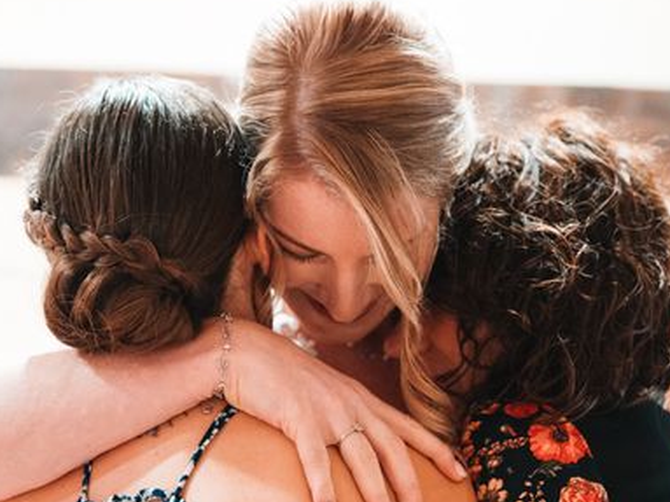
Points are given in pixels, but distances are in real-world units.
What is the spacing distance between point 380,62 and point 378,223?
18 centimetres

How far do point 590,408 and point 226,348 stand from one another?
42 centimetres

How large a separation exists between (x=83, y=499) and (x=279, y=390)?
0.72ft

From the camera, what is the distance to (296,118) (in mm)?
1129

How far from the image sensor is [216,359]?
1.05 m

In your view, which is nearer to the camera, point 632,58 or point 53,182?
point 53,182

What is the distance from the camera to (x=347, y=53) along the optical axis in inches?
43.8

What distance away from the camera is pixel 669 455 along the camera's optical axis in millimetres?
1150

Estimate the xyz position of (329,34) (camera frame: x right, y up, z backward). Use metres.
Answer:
(-0.01, 0.24, -1.12)

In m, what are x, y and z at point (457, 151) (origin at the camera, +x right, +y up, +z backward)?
(0.15, 0.12, -1.21)

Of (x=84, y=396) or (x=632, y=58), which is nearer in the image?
(x=84, y=396)

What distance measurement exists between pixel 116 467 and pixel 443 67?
1.91ft

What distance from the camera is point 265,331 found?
1122mm

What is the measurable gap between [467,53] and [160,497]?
5.69ft

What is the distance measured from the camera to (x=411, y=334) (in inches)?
49.0

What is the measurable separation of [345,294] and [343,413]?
0.22m

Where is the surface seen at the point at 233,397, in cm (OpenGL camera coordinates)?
(-10, -15, -103)

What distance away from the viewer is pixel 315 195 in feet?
3.68

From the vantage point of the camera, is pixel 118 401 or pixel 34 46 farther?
pixel 34 46

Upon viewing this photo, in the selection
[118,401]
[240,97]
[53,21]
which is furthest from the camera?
[53,21]

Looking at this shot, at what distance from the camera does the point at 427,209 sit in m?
1.16

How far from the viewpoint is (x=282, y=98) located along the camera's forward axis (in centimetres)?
115

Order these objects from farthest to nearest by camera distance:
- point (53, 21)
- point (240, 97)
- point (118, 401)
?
point (53, 21) → point (240, 97) → point (118, 401)
